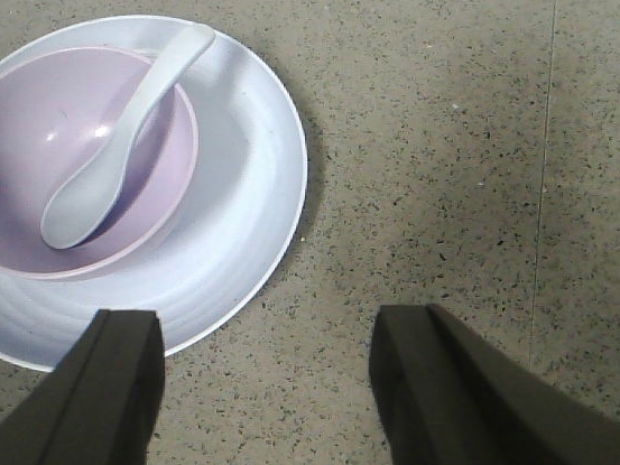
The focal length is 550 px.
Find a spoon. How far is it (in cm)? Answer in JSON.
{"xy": [84, 200], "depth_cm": 31.9}
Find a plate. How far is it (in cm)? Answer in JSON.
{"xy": [241, 205], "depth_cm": 32.6}
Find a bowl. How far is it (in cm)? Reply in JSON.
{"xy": [25, 132], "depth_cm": 33.0}
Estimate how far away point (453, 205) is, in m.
0.33
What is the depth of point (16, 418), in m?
0.08
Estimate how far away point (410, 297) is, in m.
0.30
